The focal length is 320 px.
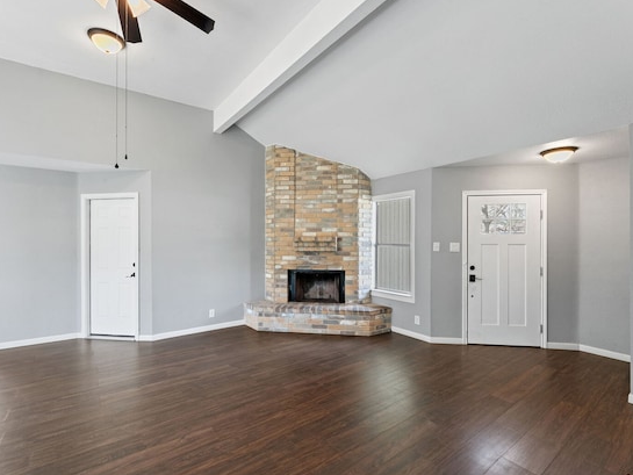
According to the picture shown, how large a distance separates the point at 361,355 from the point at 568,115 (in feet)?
10.4

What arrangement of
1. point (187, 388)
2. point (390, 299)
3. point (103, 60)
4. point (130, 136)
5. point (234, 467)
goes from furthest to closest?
point (390, 299)
point (130, 136)
point (103, 60)
point (187, 388)
point (234, 467)

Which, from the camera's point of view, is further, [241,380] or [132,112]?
[132,112]

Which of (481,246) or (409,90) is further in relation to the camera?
(481,246)

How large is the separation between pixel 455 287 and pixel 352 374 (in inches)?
80.1

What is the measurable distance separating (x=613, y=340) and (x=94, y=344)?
21.4 feet

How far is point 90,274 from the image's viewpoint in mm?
4459

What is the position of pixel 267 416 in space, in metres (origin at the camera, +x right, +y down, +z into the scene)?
(-0.39, 1.42, 2.48)

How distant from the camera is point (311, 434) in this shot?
2.24 meters

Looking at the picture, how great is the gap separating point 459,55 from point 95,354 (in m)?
5.03

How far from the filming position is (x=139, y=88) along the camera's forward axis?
4089 mm

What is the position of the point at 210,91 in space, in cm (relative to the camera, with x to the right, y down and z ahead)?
(-144, -198, 424)

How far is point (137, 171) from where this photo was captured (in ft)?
14.3

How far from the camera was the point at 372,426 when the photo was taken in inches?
92.9

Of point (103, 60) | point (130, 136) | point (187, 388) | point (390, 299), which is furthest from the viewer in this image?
point (390, 299)

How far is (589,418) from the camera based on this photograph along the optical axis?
2536mm

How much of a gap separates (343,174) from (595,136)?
296 cm

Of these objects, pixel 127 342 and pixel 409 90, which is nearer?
pixel 409 90

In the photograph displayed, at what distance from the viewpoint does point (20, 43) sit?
10.2 ft

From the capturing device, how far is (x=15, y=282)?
4.01m

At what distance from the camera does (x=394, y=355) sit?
384 cm

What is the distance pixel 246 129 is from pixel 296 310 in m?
3.02

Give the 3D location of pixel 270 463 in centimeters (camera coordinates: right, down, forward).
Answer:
(-29, 142, 195)
